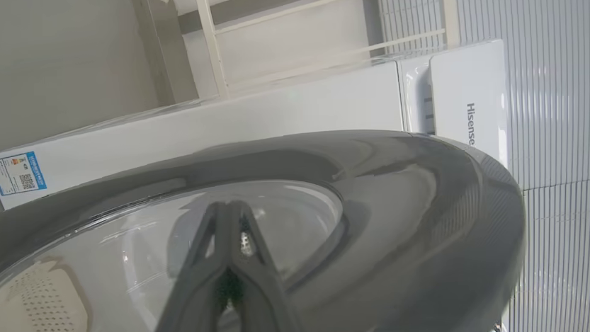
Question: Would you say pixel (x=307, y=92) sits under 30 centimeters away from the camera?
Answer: No.

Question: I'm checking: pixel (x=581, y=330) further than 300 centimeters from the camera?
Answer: No.

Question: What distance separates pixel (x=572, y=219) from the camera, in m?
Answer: Pixel (x=572, y=219) sits about 1.505 meters away.

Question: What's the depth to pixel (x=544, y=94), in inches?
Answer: Around 54.8 inches.

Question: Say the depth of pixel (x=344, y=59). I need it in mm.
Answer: Looks like 1325 millimeters.

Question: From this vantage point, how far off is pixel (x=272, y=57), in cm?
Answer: Depth: 132.9 centimeters.

